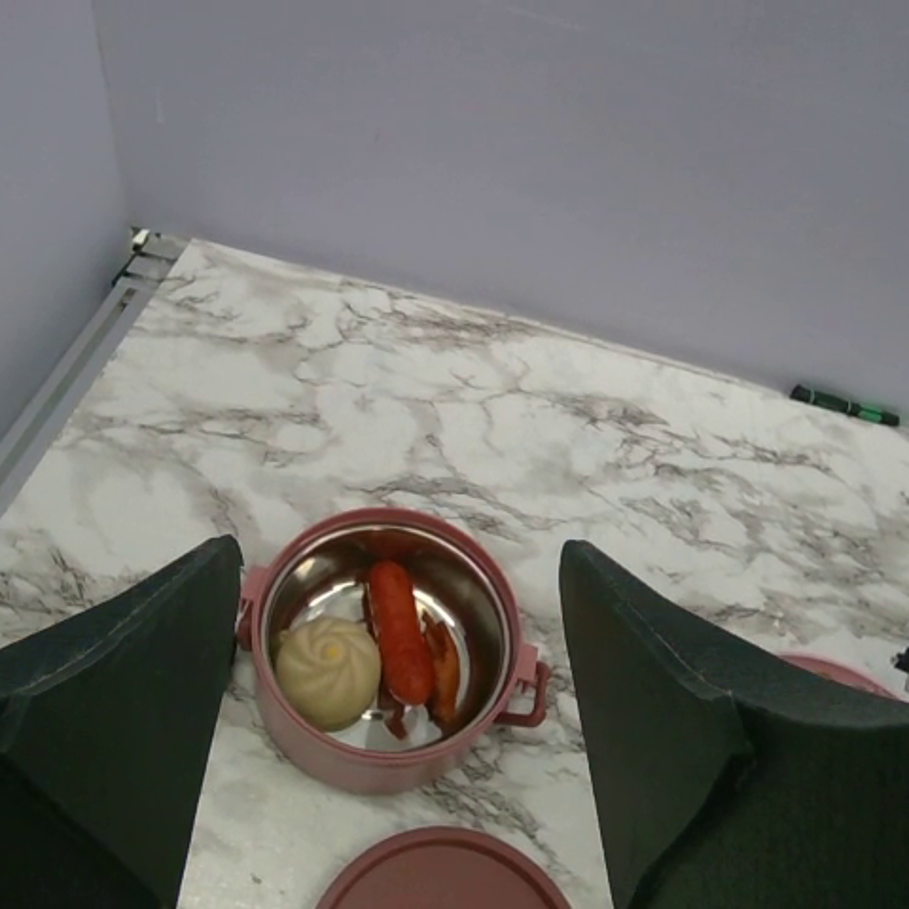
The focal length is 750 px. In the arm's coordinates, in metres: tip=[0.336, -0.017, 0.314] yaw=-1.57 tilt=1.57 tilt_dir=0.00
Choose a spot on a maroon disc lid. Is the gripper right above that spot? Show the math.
Maroon disc lid: at (432, 866)
Spot straight below the gripper: (307, 871)
Offset right in the picture ≈ 0.064 m
Offset up in the picture ≈ 0.004 m
Picture right, in the arm's axes = (cos(yaw), sin(yaw)) = (cos(-1.57), sin(-1.57)) = (0.001, -1.000)
Picture up, in the arm's axes = (-sin(yaw), cos(yaw)) = (1.000, 0.001)
Move = offset right × picture right + offset up × picture up = 0.064 × (0.001, -1.000) + 0.004 × (1.000, 0.001) = (0.004, -0.064) m
New position = tip + move = (0.336, -0.017) + (0.004, -0.064) = (0.340, -0.081) m
Length of the move = √(0.004² + (-0.064)²) = 0.064 m
Lined up (within 0.02 m)? 0.064 ≥ 0.02, so no
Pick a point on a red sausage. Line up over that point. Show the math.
Red sausage: at (408, 658)
Spot straight below the gripper: (307, 871)
Offset right in the picture ≈ 0.043 m
Offset up in the picture ≈ 0.101 m
Picture right, in the arm's axes = (cos(yaw), sin(yaw)) = (cos(-1.57), sin(-1.57)) = (0.001, -1.000)
Picture up, in the arm's axes = (-sin(yaw), cos(yaw)) = (1.000, 0.001)
Move = offset right × picture right + offset up × picture up = 0.043 × (0.001, -1.000) + 0.101 × (1.000, 0.001) = (0.101, -0.043) m
New position = tip + move = (0.336, -0.017) + (0.101, -0.043) = (0.437, -0.060) m
Length of the move = √(0.101² + (-0.043)²) = 0.110 m
Lined up already (within 0.02 m)? 0.110 ≥ 0.02, so no
